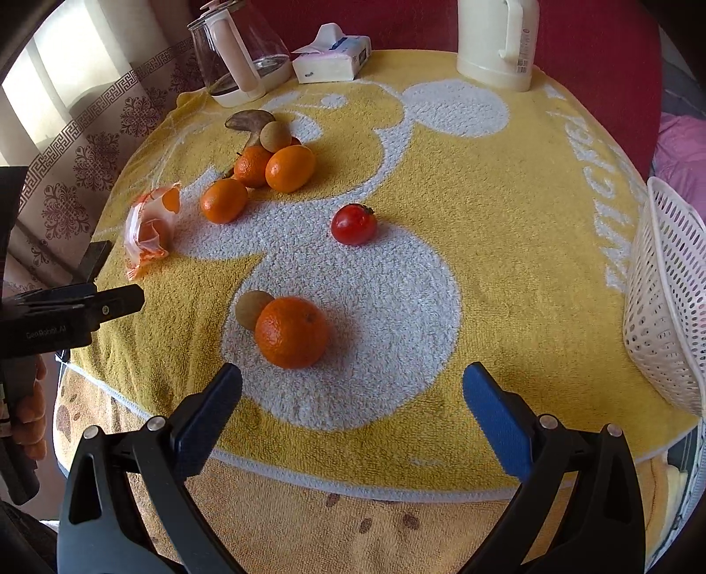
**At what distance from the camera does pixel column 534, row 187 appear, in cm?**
That's 18.3 centimetres.

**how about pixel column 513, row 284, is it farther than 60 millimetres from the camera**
Yep.

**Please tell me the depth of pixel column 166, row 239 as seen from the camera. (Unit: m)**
It's about 0.209 metres away.

